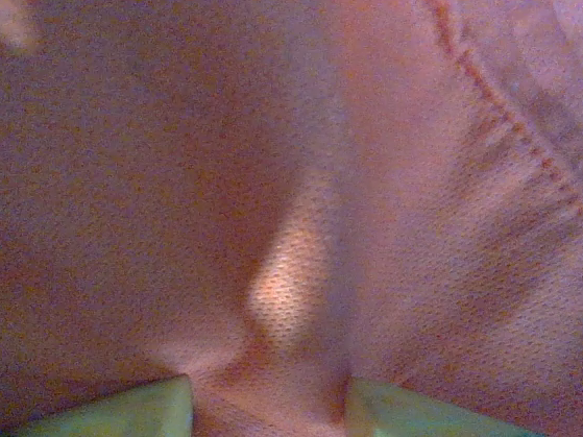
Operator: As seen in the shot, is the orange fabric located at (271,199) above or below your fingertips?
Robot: Above.
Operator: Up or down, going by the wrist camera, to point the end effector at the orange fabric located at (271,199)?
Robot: Up.
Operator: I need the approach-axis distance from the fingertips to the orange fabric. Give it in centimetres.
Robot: Around 0.6 centimetres.
